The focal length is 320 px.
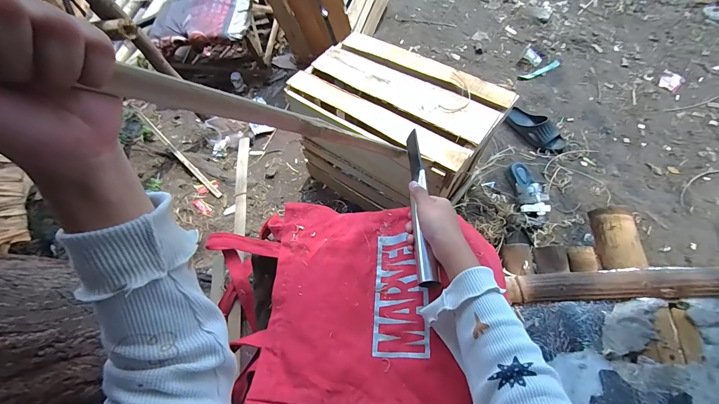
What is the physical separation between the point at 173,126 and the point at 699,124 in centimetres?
211.4

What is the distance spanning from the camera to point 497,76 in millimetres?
1414

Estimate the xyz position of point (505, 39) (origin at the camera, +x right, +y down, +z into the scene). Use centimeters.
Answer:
(66.7, -74.6, 146.4)

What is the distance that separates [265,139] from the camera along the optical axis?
4.291ft

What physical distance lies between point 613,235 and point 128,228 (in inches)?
25.60

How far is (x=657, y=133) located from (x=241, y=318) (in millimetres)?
1568

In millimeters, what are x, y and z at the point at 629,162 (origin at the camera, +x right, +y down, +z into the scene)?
(995, -145, 1177)

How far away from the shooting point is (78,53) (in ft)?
0.499

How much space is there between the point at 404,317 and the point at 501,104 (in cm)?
58.5

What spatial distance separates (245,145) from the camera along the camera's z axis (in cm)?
69.4

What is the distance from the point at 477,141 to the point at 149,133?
129.6 cm

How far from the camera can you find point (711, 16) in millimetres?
1410

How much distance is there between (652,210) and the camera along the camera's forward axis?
1067 mm

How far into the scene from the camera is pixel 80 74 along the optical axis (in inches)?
6.19

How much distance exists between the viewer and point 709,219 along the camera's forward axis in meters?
1.065

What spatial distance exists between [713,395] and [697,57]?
157.3 cm

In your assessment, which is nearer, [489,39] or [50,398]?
[50,398]

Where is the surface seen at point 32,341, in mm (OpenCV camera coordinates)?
(-311, 133, 304)

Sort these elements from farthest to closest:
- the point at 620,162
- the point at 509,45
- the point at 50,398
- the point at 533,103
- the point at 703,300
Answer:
the point at 509,45 > the point at 533,103 > the point at 620,162 > the point at 703,300 > the point at 50,398

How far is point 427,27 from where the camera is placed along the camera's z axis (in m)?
1.528

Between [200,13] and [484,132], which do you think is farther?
[200,13]

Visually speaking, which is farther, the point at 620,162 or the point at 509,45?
the point at 509,45

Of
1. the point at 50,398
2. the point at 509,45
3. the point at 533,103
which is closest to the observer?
the point at 50,398
